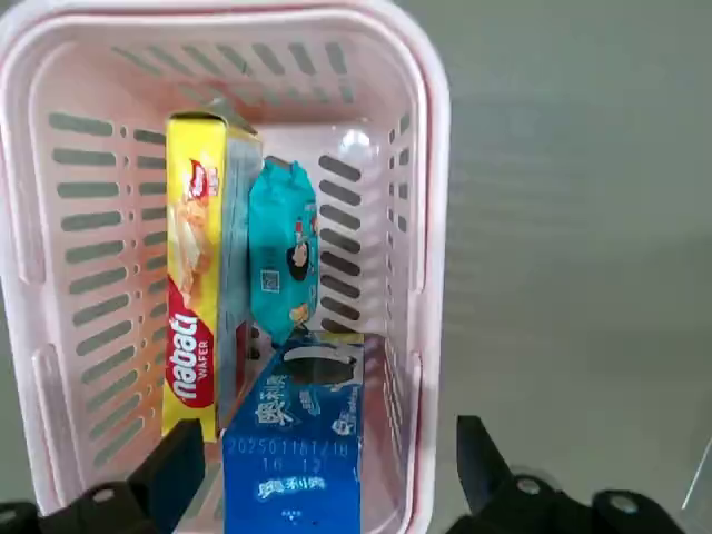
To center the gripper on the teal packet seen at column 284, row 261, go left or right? Left, that's it.
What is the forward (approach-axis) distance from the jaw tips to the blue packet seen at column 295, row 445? Still 1.8 centimetres.
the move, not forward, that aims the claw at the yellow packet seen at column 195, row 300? 8.6 centimetres to the left and 2.5 centimetres up, then it's aligned.
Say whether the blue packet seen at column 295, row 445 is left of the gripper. yes
